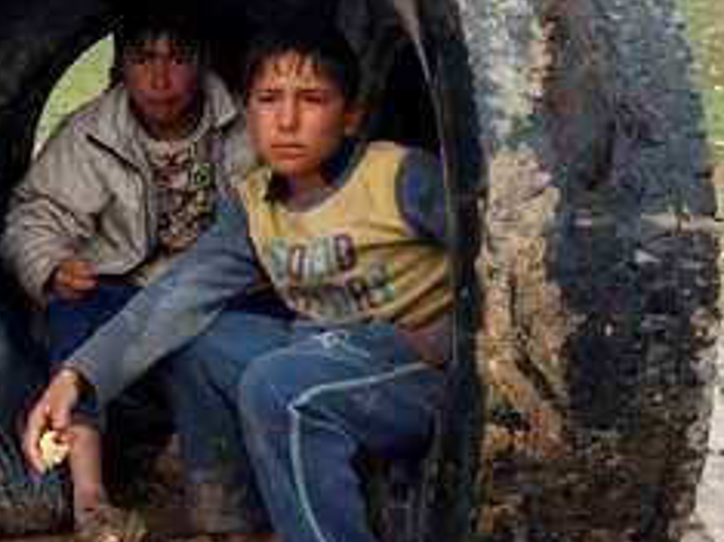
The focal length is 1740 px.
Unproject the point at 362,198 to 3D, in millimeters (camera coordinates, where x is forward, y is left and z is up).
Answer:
(3635, 1, 151)

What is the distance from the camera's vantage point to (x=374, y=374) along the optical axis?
11.2 feet

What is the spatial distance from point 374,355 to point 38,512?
948mm

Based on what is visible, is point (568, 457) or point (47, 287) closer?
point (568, 457)

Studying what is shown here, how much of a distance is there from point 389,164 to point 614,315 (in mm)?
763

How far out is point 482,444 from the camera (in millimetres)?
3084

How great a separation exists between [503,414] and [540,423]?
0.21 feet

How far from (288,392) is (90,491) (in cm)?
69

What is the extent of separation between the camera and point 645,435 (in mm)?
3127

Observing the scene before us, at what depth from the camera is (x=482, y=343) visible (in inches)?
120

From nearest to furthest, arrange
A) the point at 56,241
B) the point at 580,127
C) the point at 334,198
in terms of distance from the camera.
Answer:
the point at 580,127, the point at 334,198, the point at 56,241

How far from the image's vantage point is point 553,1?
10.4 ft

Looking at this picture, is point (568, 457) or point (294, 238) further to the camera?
point (294, 238)

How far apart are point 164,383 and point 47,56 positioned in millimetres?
1022

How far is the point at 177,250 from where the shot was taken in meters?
4.44

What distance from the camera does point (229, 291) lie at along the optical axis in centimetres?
378

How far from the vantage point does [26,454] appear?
385 centimetres

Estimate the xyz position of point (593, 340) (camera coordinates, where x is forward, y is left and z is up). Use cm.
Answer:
(304, -39, -12)

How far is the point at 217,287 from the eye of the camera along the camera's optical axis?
377cm

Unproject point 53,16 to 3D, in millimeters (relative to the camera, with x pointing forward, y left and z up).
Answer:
(4582, 823, 681)

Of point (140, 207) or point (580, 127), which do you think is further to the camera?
point (140, 207)

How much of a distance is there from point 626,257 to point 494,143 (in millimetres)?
296

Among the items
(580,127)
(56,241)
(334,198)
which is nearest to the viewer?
(580,127)
